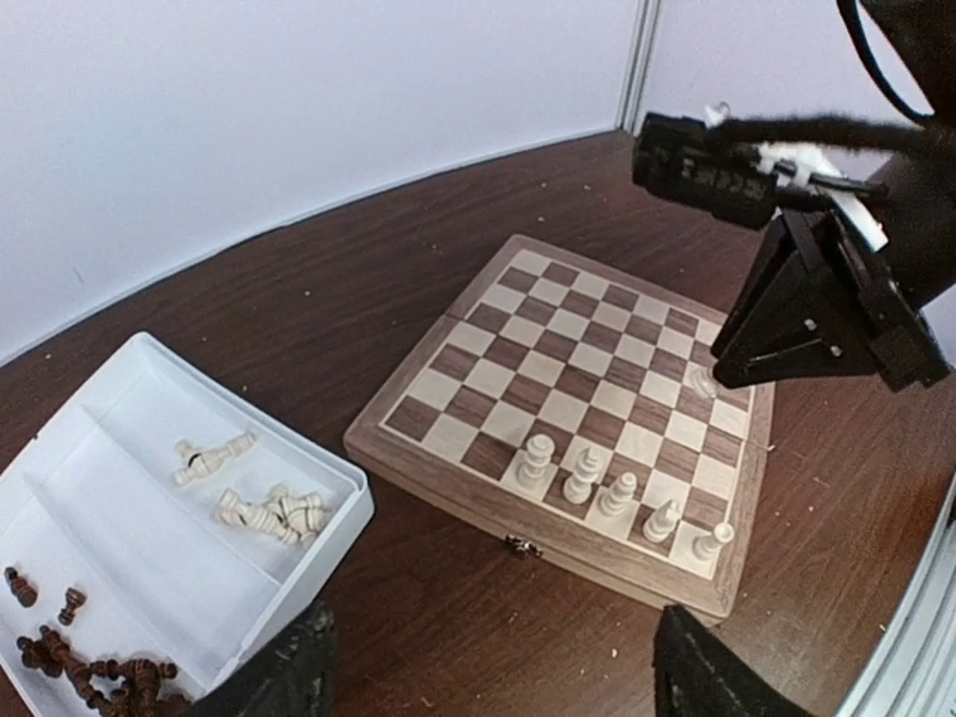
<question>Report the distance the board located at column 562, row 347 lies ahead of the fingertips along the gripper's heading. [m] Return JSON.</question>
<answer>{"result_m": 0.319}</answer>
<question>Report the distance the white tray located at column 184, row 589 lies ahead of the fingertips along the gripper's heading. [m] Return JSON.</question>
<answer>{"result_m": 0.127}</answer>
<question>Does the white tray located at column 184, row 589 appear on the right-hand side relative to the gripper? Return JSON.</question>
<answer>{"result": false}</answer>
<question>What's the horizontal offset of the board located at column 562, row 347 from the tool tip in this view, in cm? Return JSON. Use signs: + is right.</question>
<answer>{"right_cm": 5.3}</answer>
